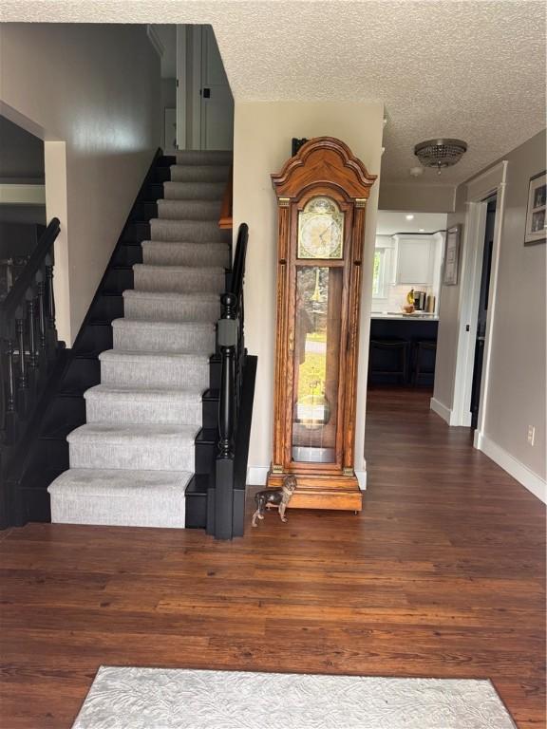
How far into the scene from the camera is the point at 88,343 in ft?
11.6

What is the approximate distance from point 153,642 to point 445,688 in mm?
1016

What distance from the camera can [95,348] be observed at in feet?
11.8

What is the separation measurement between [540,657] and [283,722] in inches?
38.3

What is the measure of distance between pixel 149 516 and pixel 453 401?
3.59 m

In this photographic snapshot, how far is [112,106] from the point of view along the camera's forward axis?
13.0 feet

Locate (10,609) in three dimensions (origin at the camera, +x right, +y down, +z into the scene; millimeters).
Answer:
(-1029, 962, 2029)

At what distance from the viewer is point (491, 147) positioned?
3.93 metres

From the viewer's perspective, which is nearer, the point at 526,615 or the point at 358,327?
the point at 526,615

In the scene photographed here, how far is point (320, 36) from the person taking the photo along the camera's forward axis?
88.4 inches

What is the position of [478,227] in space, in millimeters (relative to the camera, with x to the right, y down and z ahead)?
(1981, -1328, 5012)

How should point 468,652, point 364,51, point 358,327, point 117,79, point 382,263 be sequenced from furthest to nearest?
point 382,263, point 117,79, point 358,327, point 364,51, point 468,652

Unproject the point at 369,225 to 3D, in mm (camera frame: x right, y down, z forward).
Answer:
(592, -854, 3180)

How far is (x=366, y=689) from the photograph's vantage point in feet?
5.49

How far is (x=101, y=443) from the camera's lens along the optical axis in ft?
9.73

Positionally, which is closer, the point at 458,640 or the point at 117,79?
the point at 458,640

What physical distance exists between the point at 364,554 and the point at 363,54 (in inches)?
94.3

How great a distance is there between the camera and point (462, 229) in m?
5.17

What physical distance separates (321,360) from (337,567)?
1149mm

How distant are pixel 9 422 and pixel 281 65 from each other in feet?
7.68

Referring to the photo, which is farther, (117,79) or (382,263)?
(382,263)

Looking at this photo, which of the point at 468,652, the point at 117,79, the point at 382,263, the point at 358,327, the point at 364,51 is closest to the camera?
the point at 468,652

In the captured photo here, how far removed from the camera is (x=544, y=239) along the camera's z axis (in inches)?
135
